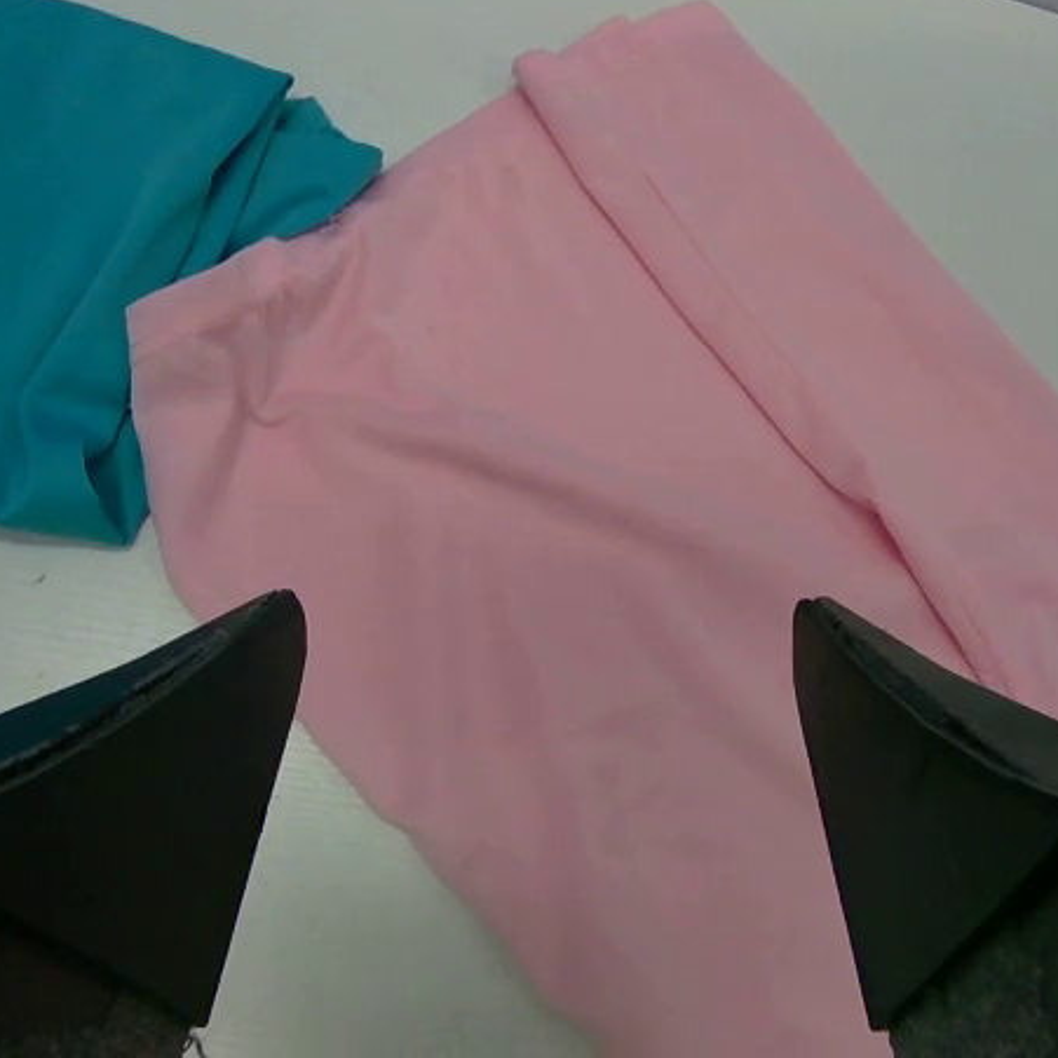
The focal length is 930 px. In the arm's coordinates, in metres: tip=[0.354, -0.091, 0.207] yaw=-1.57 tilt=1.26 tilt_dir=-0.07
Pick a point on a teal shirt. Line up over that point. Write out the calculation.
Teal shirt: pixel (48, 156)
Spot straight below the gripper: (456, 745)
Error right in the picture ≈ -0.166 m
Error up in the picture ≈ 0.201 m
Picture right, in the arm's axes = (cos(yaw), sin(yaw)) = (cos(-1.57), sin(-1.57)) = (0.001, -1.000)
Picture up, in the arm's axes = (-sin(yaw), cos(yaw)) = (1.000, 0.001)
Move = error right × picture right + error up × picture up = -0.166 × (0.001, -1.000) + 0.201 × (1.000, 0.001) = (0.201, 0.166) m
Goal = tip + move = (0.354, -0.091) + (0.201, 0.166) = (0.555, 0.075) m
Distance to move = √(0.201² + 0.166²) = 0.261 m
Lined up already (within 0.02 m)? 0.261 ≥ 0.02, so no
